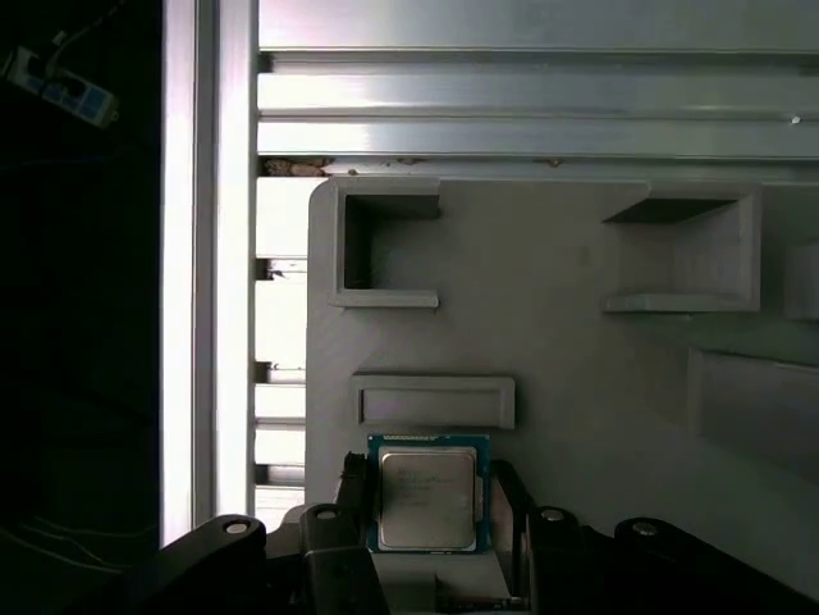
Q1. Which is the closer of the two, the cpu @ (425, 497) or the grey fixture plate @ (576, 347)?
A1. The cpu

Q2. What's the end-to-end length of the raised bar @ (434, 401)? A rough figure will do.
A2. 2 in

Q3. How far is the raised bar @ (434, 401) from me, looking through this camera? A rough figure will do.
A3. 7 in

